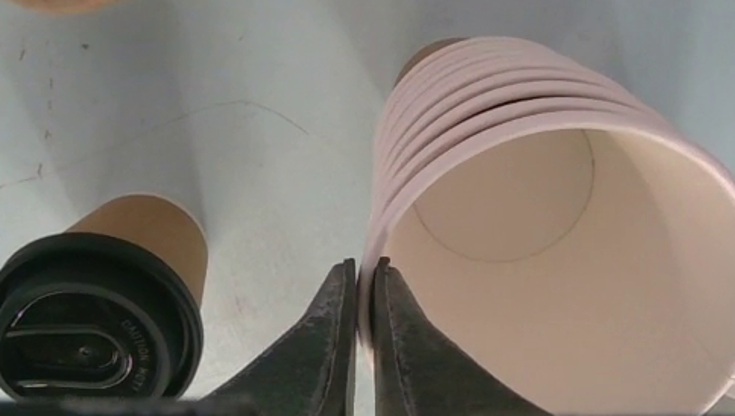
- From where the camera is, is the spot at [2, 87] the more distant one compared to the lidded coffee cup at [94, 324]? (yes/no)
- yes
- In this image, which is closer: the spot at [494, 195] or the spot at [614, 73]?
- the spot at [494, 195]
- dist the spot at [494, 195] to the lidded coffee cup at [94, 324]?
- 16.1cm
- So how much further back is the spot at [116, 63] than the spot at [75, 8], then?
- 8.1cm
- distance from camera to the spot at [237, 119]?
- 33.2cm
- What distance separates the spot at [514, 5] from the camera?
- 31.6cm
- Judging from the image, how far is the spot at [237, 119] from the spot at [614, 73]?
- 19.3cm
